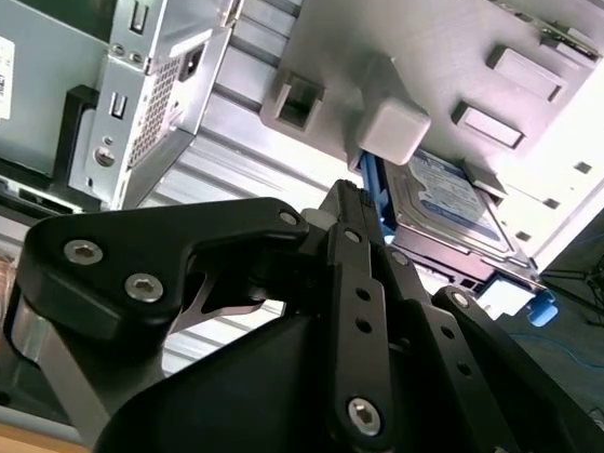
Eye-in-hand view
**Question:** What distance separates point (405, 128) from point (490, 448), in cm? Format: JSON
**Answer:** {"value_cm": 16.6}

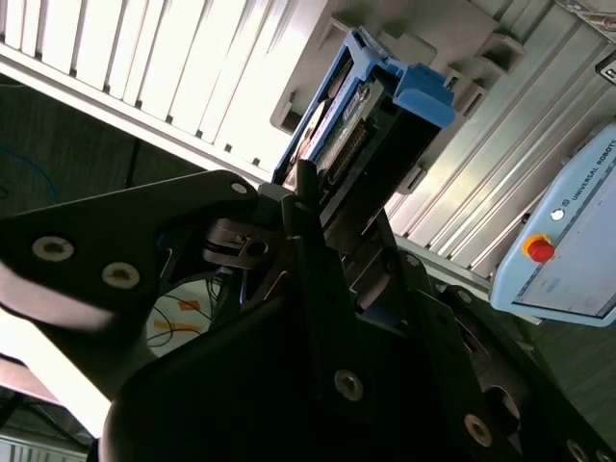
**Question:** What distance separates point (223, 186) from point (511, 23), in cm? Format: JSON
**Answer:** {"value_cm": 43.3}

